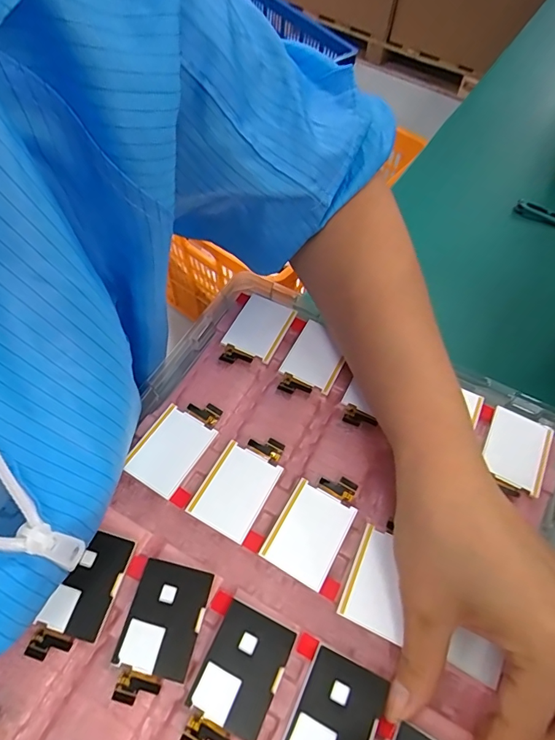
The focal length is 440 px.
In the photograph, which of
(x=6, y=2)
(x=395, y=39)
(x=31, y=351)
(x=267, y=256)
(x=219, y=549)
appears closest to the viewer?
(x=6, y=2)

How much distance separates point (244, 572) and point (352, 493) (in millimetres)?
71

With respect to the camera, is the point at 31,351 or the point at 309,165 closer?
the point at 31,351

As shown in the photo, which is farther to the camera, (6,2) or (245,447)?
(245,447)

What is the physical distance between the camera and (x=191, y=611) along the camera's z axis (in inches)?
8.40

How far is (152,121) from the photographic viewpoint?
0.159 m

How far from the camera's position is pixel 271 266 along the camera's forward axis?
279mm

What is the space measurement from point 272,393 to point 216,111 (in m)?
0.156

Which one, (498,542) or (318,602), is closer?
(498,542)

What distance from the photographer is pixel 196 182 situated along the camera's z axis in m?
0.213

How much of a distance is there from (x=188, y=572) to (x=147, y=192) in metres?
0.177

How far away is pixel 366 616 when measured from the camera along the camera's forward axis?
215 millimetres

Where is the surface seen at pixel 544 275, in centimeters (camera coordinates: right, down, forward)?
(41.1, -14.5, 68.1)

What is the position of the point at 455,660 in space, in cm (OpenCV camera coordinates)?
(8.4, 13.7, 20.9)

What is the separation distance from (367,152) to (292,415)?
0.155m

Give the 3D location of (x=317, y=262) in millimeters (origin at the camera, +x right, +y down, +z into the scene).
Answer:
(25, -66, 272)

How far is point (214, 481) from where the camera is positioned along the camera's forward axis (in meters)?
0.245

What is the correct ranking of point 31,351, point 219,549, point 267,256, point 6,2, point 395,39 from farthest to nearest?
1. point 395,39
2. point 267,256
3. point 219,549
4. point 31,351
5. point 6,2

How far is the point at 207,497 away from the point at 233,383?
7.4 centimetres

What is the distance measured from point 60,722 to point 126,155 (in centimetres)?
23.9

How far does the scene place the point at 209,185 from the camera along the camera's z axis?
213mm

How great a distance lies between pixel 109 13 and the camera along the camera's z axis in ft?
0.443

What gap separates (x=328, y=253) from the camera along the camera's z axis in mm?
264
